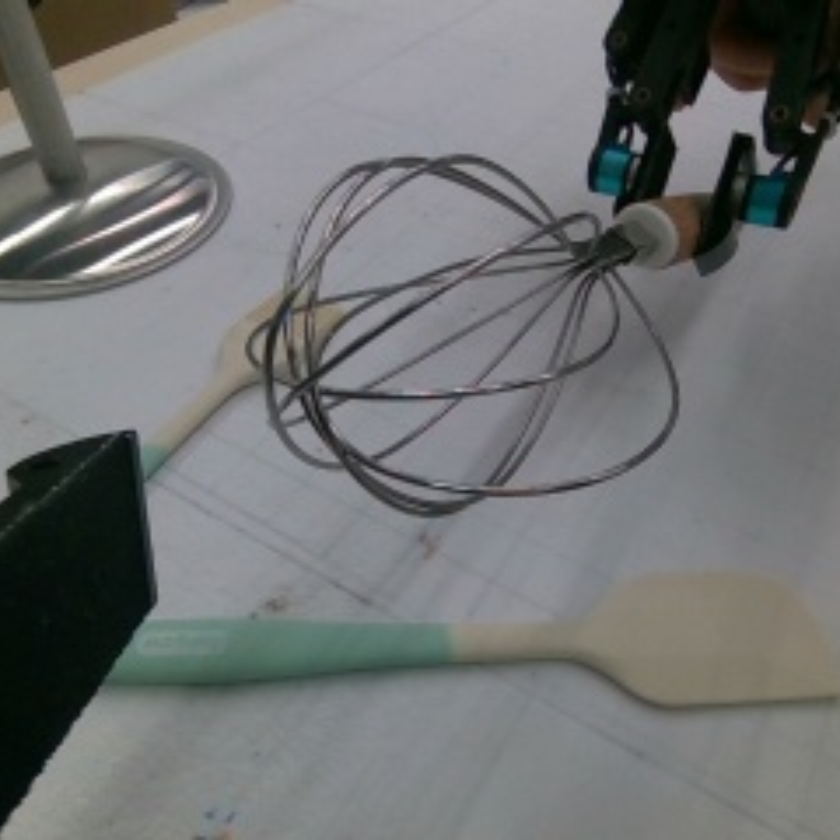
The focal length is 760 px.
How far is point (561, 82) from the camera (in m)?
0.49
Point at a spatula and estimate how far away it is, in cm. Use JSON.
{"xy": [701, 638], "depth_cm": 21.4}
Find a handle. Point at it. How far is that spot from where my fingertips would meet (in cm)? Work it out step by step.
Where the fingertips would meet: at (502, 469), depth: about 11.4 cm
Handle: at (211, 652), depth: about 20.3 cm
Forward = object depth - fingertip depth = 20.3 - 11.4 = 8.9 cm
Right of the fingertips: about -7.0 cm
Down from the fingertips: about 5.5 cm
Straight-line distance = sqrt(forward^2 + right^2 + down^2) = sqrt(8.9^2 + (-7.0)^2 + 5.5^2) = 12.6 cm
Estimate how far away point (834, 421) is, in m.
0.28
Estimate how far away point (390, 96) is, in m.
0.47
